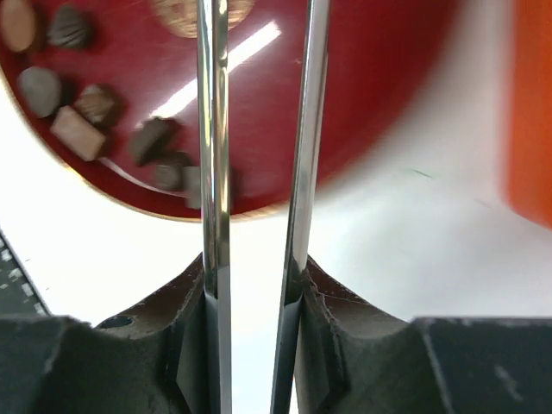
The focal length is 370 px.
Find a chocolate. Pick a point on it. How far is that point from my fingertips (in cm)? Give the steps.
Where the fingertips would meet: at (253, 250), depth ≈ 15.0 cm
Chocolate: at (72, 129), depth ≈ 25.3 cm
Forward = object depth − fingertip depth = 25.3 − 15.0 = 10.3 cm
Right of the fingertips ≈ -12.5 cm
Down from the fingertips ≈ -7.0 cm
Straight-line distance = √(forward² + right² + down²) = √(10.3² + (-12.5)² + (-7.0)²) = 17.6 cm
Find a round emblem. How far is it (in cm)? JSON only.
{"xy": [169, 16], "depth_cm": 23.8}
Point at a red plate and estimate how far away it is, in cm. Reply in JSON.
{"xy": [387, 34], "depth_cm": 21.1}
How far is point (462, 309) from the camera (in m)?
0.233
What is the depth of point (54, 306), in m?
0.312
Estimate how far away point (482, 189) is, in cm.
21.7
